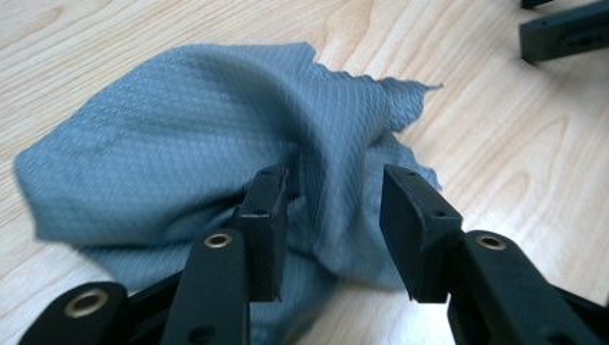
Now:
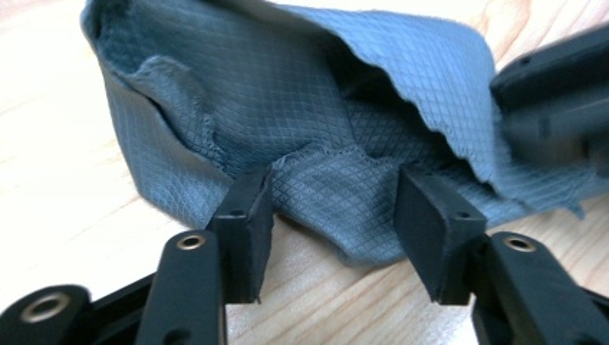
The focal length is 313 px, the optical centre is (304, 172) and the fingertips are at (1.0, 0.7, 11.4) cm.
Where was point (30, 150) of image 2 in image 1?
out of view
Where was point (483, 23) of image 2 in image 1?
[322, 38]
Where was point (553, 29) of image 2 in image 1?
[387, 42]
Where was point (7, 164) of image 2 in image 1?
out of view
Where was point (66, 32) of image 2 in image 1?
out of view
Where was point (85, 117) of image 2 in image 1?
out of view
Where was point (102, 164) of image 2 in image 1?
out of view
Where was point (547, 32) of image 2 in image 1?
[381, 46]
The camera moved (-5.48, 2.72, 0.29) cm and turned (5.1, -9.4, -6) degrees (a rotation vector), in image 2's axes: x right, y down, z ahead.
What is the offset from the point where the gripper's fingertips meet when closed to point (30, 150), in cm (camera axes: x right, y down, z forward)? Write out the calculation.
Match in image 1: out of view, so can't triangulate
Depth by eye: about 12.4 cm
Right of the camera = (x - centre x) * depth / focal length = (30 - 304) * 12.4 / 313 = -10.9 cm
Down from the camera = (y - centre y) * depth / focal length = (150 - 172) * 12.4 / 313 = -0.9 cm
Offset = (right, down, depth) - fingertips = (-10.9, -0.9, 12.4) - (1.0, 0.7, 11.4) = (-11.9, -1.6, 1.0) cm
Would the fingertips close on that exact spot? no
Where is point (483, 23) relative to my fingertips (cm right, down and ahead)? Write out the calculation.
Match in image 1: (322, 38)
Lens distortion: small
Without the rotation = (322, 38) rotated by (-5.1, 9.4, 6) degrees = (385, 72)
Disparity in x = 385 - 483 = -98 px
Pixels from centre = 385 - 304 = 81 px
Depth = (focal length * move right - pixels from centre * move ahead) / disparity = (313 * (-5.48) - 81 * 0.29) / (-98) = (-1715.24 - 23.49) / (-98) = -1738.73 / (-98) = 17.7 cm
Right of the camera: about 10.2 cm
Down from the camera: about -8.6 cm
Offset = (right, down, depth) - fingertips = (10.2, -8.6, 17.7) - (1.0, 0.7, 11.4) = (9.2, -9.3, 6.3) cm
Would the fingertips close on that exact spot? no
